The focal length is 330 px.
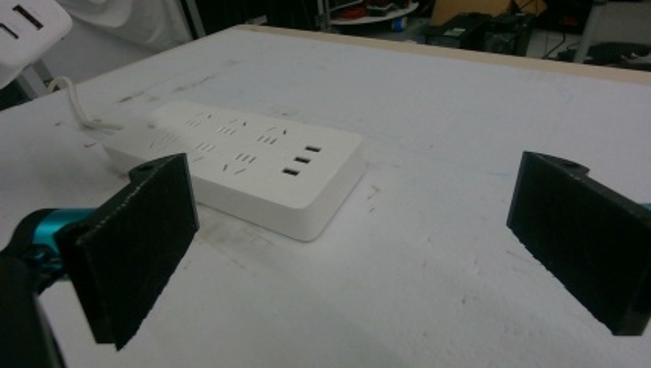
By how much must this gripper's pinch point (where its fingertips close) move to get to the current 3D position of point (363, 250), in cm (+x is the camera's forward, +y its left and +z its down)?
(8.9, -1.4, 3.4)

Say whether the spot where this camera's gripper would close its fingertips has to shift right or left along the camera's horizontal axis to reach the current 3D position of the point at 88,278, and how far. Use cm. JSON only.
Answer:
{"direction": "left", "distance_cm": 4.9}

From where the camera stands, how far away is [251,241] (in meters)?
0.22

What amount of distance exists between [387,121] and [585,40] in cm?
160.5

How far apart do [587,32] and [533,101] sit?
1.51 metres

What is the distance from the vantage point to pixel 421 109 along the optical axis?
32.4cm

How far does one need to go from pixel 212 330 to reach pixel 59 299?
0.10 meters

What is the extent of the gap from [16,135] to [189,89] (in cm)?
20.3

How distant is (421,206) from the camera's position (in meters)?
0.22

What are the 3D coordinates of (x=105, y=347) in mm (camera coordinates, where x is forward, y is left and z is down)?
(173, 115, 86)

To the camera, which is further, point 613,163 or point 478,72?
point 478,72

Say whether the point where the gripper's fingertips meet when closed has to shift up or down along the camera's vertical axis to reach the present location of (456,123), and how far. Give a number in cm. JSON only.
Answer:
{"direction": "up", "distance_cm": 6.0}

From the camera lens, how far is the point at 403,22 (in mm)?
2605

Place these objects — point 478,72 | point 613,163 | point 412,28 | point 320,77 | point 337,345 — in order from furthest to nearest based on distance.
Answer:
point 412,28
point 320,77
point 478,72
point 613,163
point 337,345

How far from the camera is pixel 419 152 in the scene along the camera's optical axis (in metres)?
0.27

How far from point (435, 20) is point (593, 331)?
241.8 cm

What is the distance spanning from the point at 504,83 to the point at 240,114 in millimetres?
271

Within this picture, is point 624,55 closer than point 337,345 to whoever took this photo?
No

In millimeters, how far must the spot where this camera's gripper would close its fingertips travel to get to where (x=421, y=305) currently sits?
90

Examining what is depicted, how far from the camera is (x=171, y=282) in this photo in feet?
0.65

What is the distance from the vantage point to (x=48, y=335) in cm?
4.5

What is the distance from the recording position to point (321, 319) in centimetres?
17.0

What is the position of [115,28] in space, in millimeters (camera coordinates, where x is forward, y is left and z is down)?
(1502, 949, -705)

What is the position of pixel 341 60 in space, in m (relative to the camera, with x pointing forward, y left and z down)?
(0.454, -0.022, -0.167)

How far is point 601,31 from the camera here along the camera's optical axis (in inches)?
54.57

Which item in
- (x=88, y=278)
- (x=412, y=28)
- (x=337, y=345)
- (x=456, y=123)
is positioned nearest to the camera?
(x=88, y=278)

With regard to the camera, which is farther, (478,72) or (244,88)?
(244,88)
